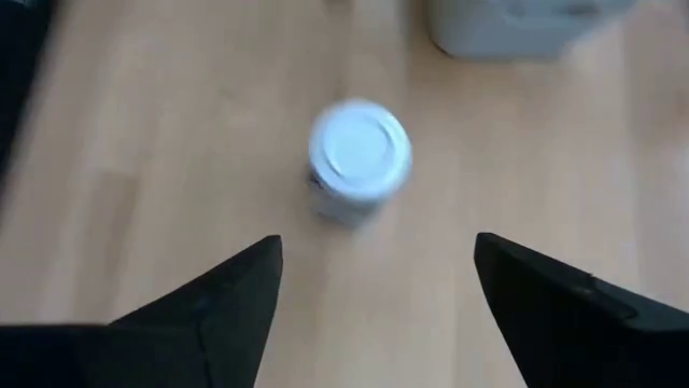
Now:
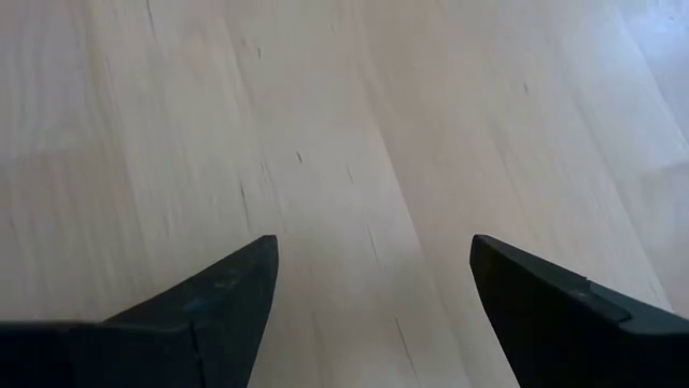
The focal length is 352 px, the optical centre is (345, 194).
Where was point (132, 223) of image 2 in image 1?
[322, 294]
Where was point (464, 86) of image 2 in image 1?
hidden
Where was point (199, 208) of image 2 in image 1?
[354, 299]
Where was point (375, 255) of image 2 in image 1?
[430, 361]
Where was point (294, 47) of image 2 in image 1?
[431, 229]
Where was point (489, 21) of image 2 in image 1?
[551, 251]
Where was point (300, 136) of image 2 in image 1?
[416, 281]
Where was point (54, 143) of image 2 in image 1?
[301, 239]
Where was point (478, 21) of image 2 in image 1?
[545, 248]
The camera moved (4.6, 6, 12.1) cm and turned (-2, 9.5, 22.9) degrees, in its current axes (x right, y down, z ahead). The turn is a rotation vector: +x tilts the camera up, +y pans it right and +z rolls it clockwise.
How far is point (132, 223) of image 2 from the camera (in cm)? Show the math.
Match in image 1: (322, 294)
Lens distortion: small
Without the rotation = (322, 294) rotated by (2, -9.5, -22.9) degrees = (303, 295)
Shift in x = 303 - 132 = 171 px
Pixels from centre = 303 - 345 = -42 px
Depth = (focal length × move right - pixels from centre × move ahead) / shift = (352 × 4.6 - (-42) × 12.1) / 171 = (1619.2 - (-508.2)) / 171 = 2127.4 / 171 = 12.4 cm
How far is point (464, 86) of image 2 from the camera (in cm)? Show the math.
Match in image 1: hidden, so can't triangulate
Depth ≈ 15.4 cm
